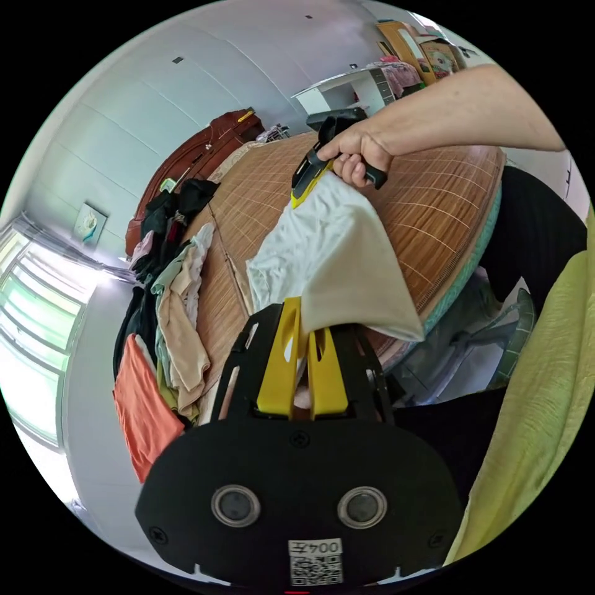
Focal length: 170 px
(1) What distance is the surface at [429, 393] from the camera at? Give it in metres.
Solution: Estimated at 0.680 metres.
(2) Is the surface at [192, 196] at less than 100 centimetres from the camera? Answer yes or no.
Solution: no
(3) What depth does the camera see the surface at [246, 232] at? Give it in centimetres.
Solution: Its depth is about 69.3 centimetres.
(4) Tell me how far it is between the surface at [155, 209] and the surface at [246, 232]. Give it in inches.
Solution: That's roughly 68.5 inches.
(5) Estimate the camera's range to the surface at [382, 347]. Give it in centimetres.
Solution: Close to 25.4 centimetres.
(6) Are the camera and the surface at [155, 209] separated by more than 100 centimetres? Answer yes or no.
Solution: yes
